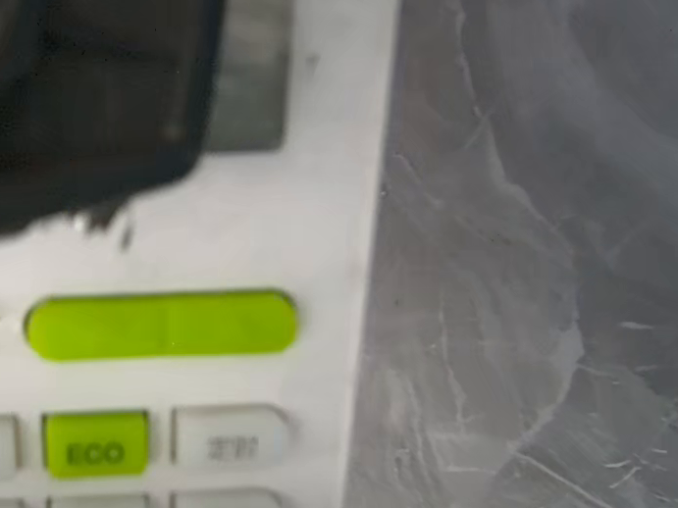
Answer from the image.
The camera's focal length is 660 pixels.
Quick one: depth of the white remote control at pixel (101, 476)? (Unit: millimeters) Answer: ~63 millimeters
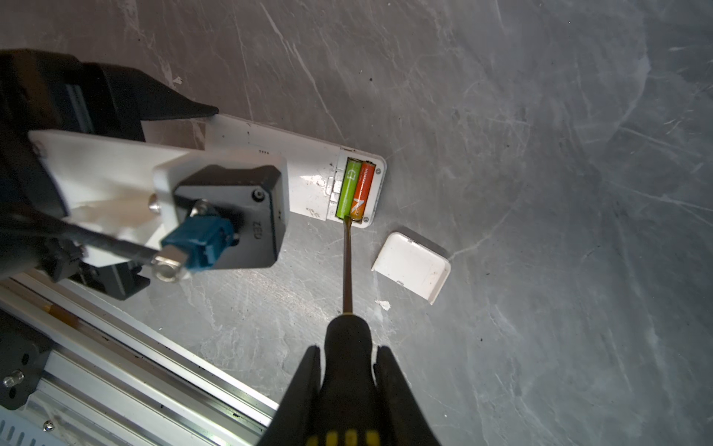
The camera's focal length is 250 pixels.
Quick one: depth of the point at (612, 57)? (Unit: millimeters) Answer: ~191 millimeters
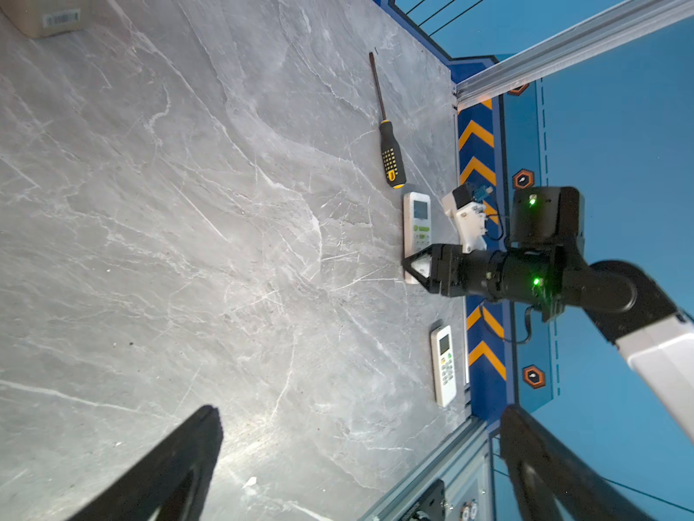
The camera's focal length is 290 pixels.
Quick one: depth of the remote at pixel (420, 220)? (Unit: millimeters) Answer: ~490 millimeters
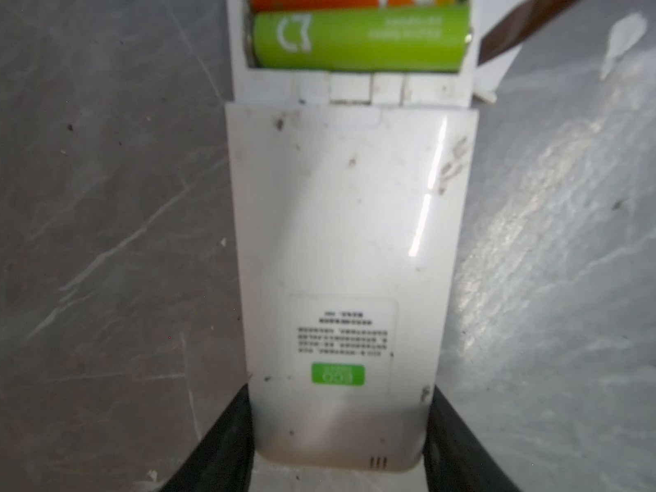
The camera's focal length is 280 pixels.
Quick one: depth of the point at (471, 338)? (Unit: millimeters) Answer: ~94 millimeters
